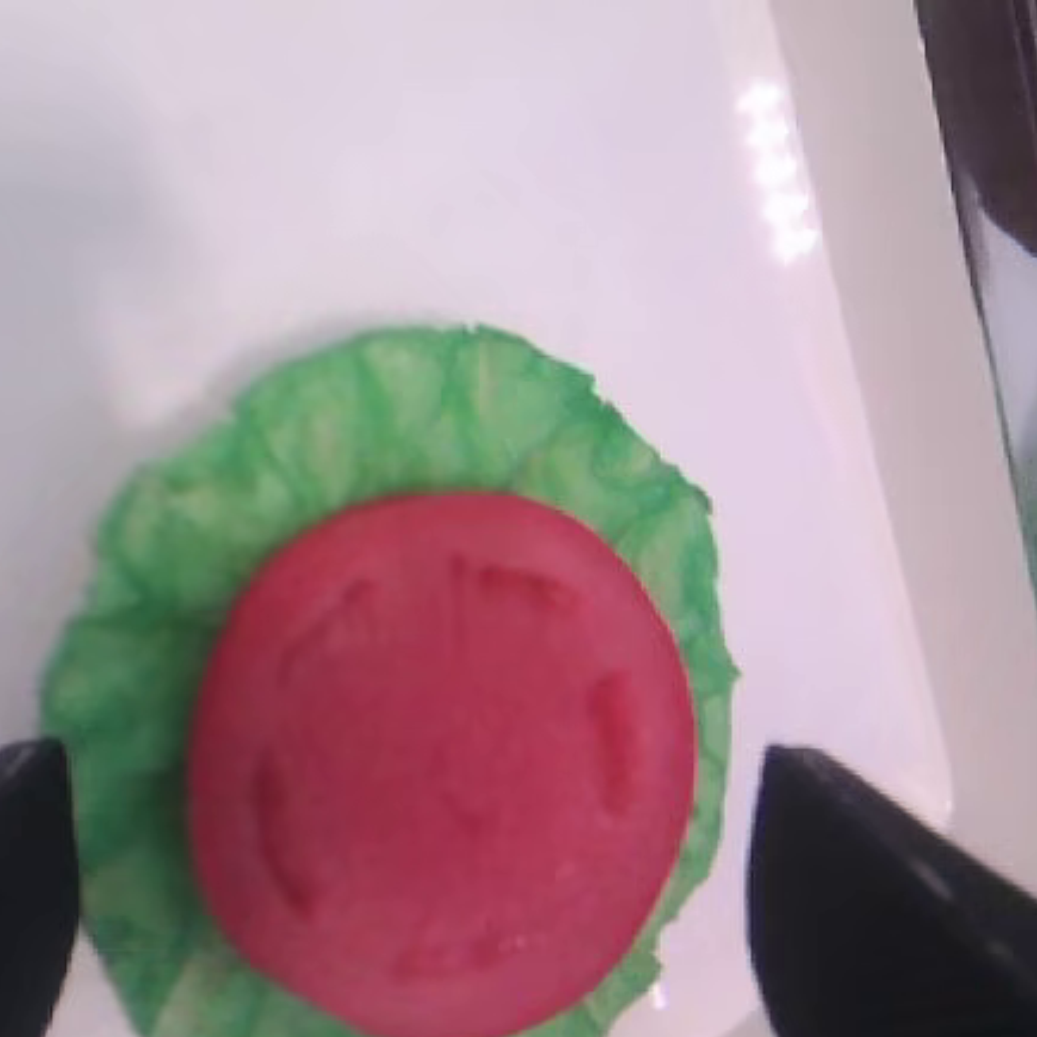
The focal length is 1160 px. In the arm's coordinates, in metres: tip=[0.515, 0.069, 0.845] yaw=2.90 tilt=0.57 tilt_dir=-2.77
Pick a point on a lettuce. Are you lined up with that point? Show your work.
Lettuce: pixel (153, 718)
Going straight down, the gripper lands at: (294, 724)
Offset right in the image ≈ -0.013 m
Offset up in the image ≈ -0.001 m
Image right, in the arm's axes = (cos(yaw), sin(yaw)) = (cos(2.90), sin(2.90)) = (-0.971, 0.239)
Image up, in the arm's axes = (-sin(yaw), cos(yaw)) = (-0.239, -0.971)
Move = offset right × image right + offset up × image up = -0.013 × (-0.971, 0.239) + (-0.001) × (-0.239, -0.971) = (0.013, -0.002) m
Goal = tip + move = (0.515, 0.069) + (0.013, -0.002) = (0.528, 0.067) m
Distance to move = √(0.013² + (-0.002)²) = 0.013 m
Lined up (within 0.02 m)? 0.013 < 0.02, so yes
